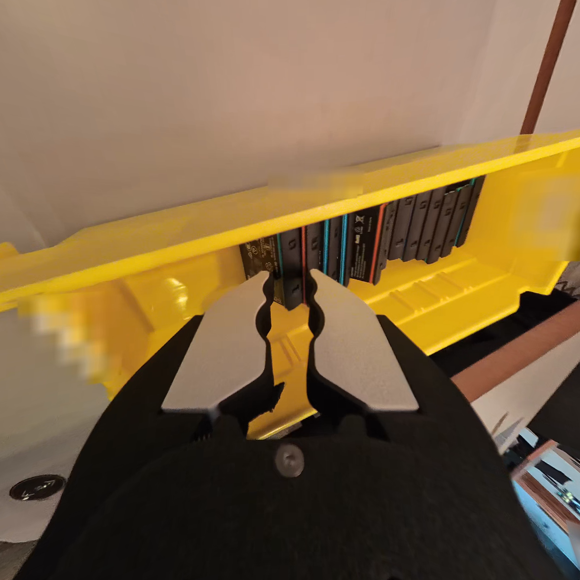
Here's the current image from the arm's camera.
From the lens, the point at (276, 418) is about 12.5 cm away.
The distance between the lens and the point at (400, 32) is 14.8 cm.
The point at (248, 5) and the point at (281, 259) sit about 12.2 cm from each other.
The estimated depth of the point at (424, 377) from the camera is 7.1 cm.
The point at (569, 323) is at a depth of 31.7 cm.
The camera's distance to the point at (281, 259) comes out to 13.5 cm.
